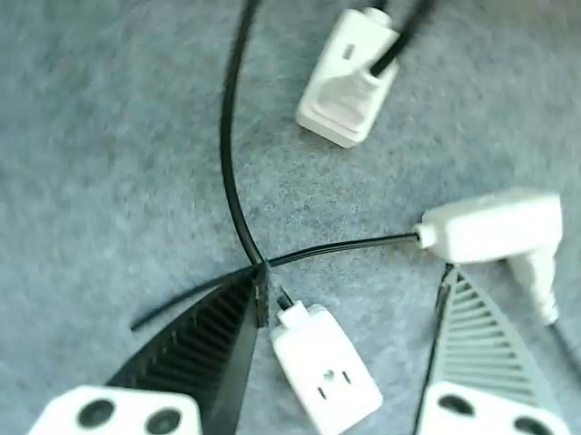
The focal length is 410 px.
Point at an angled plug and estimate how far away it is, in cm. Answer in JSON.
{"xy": [490, 227], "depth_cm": 16.4}
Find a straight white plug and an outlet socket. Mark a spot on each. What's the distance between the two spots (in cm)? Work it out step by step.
Straight white plug: at (349, 67), depth ≈ 15.8 cm
Outlet socket: at (327, 385), depth ≈ 16.3 cm
Difference across the image ≈ 12.5 cm
Depth difference = 16.3 - 15.8 = 0.5 cm
Straight-line distance = √(difference across the image² + depth difference²) = √(12.5² + 0.5²) = 12.5 cm
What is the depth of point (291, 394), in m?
0.187
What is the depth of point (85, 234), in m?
0.175
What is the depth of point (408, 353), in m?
0.191
